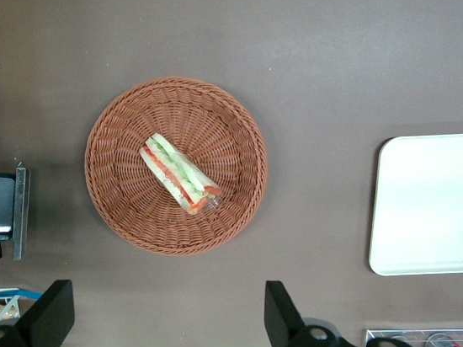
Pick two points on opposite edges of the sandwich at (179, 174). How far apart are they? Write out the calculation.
Physical span ≈ 5.3 cm
Opposite edges: (167, 188), (190, 162)
Span in the image = √((190 − 167)² + (188 − 162)²) = 35 px
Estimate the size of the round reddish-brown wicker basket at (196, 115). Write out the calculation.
Physical span ≈ 29.0 cm
Opposite edges: (85, 165), (266, 165)
Span in the image = 266 − 85 = 181 px
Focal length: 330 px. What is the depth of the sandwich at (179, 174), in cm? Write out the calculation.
Depth = focal length × physical span ÷ span in the image = 330 × 5.3 ÷ 35 = 50.0 cm
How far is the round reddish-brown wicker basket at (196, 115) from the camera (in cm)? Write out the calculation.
Depth = focal length × physical span ÷ span in the image = 330 × 29.0 ÷ 181 = 52.9 cm
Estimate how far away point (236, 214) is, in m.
0.554
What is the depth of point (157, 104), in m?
0.538
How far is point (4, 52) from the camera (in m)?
0.532
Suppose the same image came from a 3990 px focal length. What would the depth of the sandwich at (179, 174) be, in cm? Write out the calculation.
Depth = focal length × physical span ÷ span in the image = 3990 × 5.3 ÷ 35 = 604.2 cm
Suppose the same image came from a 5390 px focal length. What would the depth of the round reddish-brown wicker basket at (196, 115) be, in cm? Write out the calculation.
Depth = focal length × physical span ÷ span in the image = 5390 × 29.0 ÷ 181 = 863.6 cm
